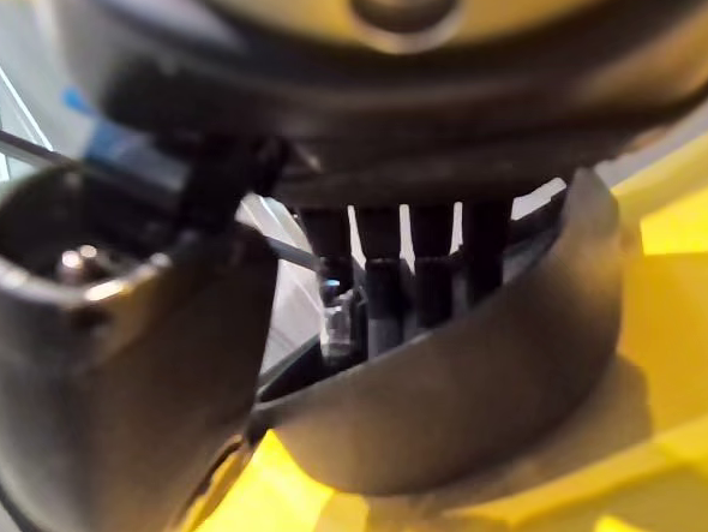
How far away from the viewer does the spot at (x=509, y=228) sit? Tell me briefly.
Maybe 11.6 centimeters.
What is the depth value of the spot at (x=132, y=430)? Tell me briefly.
It's roughly 5.8 centimeters from the lens.
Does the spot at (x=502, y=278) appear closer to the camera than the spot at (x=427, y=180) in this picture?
no
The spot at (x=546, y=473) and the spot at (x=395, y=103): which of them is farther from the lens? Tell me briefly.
My answer is the spot at (x=546, y=473).
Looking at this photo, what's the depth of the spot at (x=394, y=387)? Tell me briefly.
That's 8.8 centimeters.
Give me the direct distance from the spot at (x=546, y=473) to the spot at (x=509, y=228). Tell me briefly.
Estimated: 6.9 centimeters.
